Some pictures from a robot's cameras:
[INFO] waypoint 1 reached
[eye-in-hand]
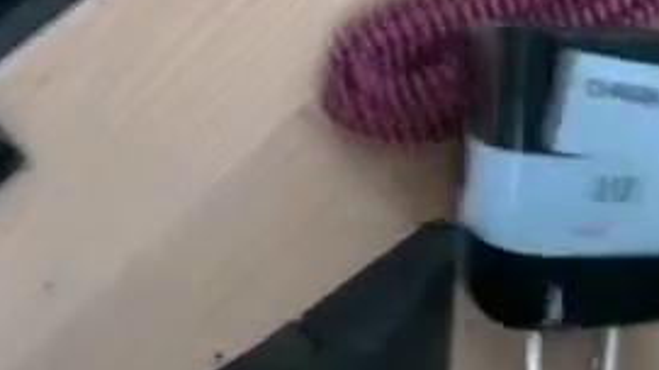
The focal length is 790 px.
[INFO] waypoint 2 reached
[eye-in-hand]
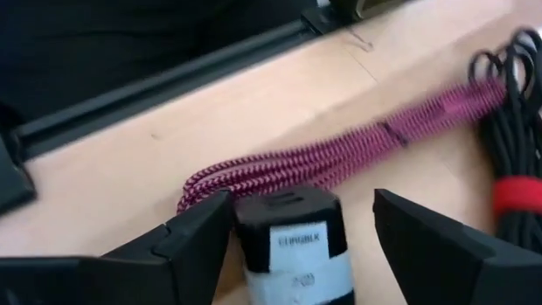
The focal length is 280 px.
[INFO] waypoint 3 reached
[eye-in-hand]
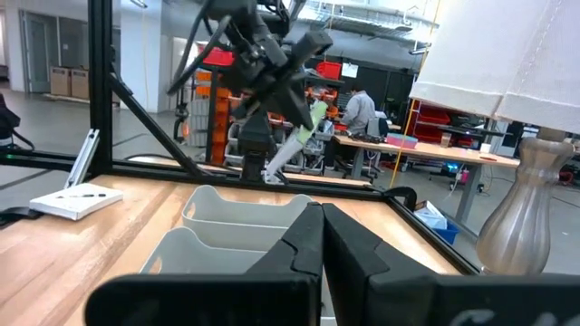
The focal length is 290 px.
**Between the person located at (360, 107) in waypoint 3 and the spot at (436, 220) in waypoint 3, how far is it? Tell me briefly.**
approx 114.9 cm

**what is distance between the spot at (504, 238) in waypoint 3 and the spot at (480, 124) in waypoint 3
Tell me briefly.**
They're about 440.7 cm apart.

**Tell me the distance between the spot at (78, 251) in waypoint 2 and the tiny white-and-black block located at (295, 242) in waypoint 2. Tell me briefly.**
Just about 8.3 cm.

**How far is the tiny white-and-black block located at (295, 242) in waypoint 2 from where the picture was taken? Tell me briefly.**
Maybe 8.4 cm.

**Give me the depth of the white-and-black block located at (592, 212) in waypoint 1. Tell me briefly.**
Maybe 9.8 cm.

